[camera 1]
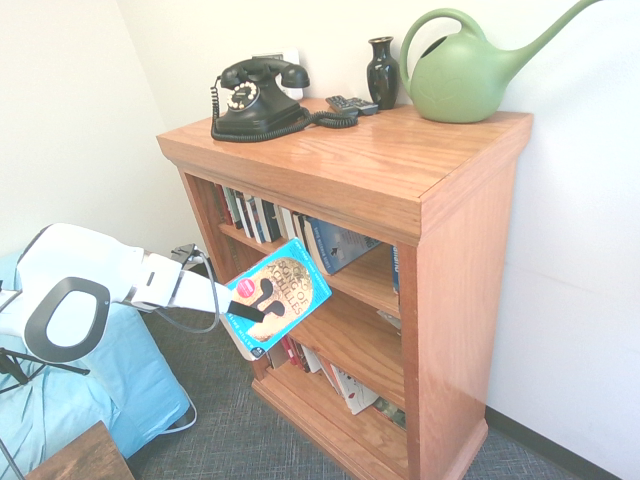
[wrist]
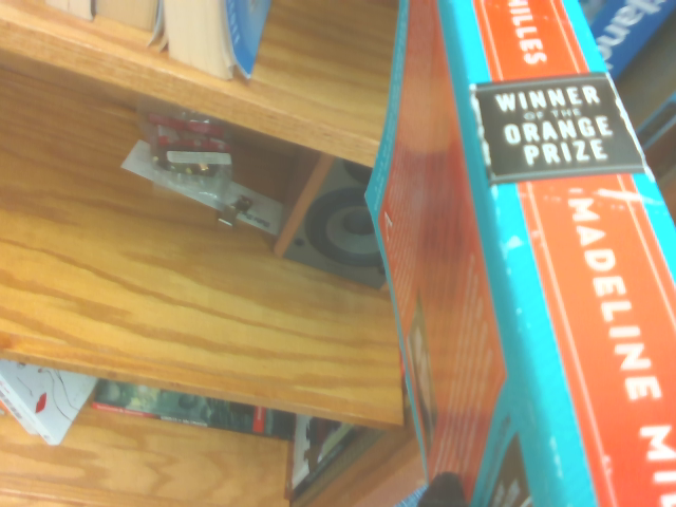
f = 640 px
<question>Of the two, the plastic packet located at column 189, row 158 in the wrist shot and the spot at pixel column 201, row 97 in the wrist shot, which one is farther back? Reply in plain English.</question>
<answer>The plastic packet located at column 189, row 158 in the wrist shot, I'd say.</answer>
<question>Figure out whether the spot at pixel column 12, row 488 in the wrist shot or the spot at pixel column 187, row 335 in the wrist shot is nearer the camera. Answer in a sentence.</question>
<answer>I'd say the spot at pixel column 187, row 335 in the wrist shot.</answer>
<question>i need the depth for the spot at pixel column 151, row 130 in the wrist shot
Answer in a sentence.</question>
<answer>The camera is 73.0 centimeters from the spot at pixel column 151, row 130 in the wrist shot.</answer>
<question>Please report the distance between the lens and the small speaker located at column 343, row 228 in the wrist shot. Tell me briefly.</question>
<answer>About 68.9 centimeters from the camera.</answer>
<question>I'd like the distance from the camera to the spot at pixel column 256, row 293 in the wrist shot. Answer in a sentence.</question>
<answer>I'd estimate 68.1 centimeters.</answer>
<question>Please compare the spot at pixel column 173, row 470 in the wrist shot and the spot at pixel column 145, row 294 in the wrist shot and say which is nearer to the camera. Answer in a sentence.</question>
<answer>That's the spot at pixel column 145, row 294 in the wrist shot.</answer>
